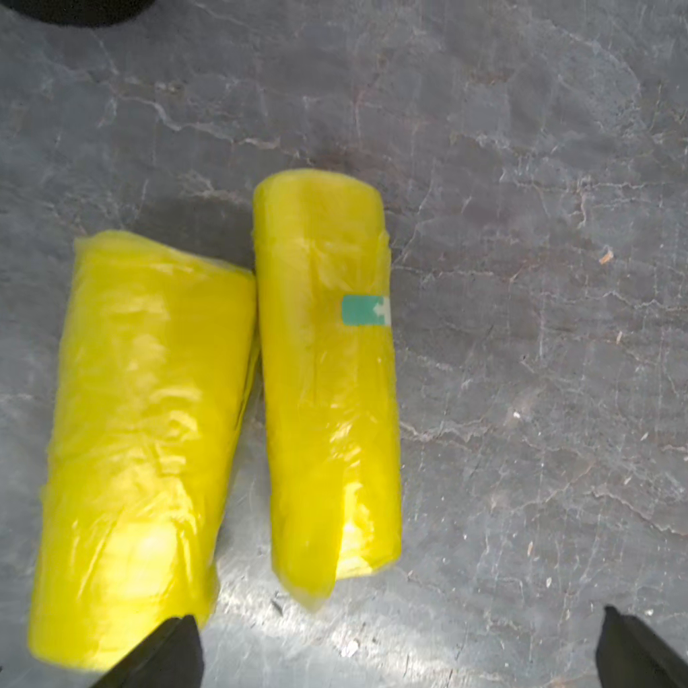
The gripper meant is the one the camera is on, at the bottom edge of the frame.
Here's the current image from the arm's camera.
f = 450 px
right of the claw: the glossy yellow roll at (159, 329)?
no
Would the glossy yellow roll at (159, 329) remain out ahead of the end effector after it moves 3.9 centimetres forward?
yes
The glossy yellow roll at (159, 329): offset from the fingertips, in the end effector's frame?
left: 7.3 centimetres, then up: 4.0 centimetres, then forward: 7.3 centimetres
